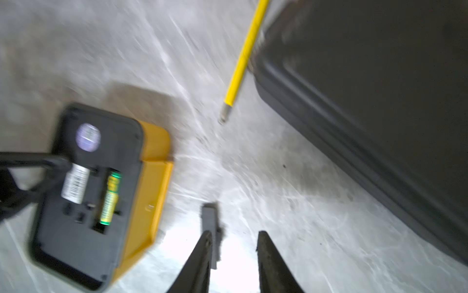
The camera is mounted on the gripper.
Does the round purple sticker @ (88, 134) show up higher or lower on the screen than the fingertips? Higher.
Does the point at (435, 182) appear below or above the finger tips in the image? Above.
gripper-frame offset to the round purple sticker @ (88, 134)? Left 13.8 cm / up 2.7 cm / forward 8.0 cm.
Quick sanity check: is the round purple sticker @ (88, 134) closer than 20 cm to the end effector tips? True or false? True.
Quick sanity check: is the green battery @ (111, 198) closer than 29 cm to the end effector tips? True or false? True.
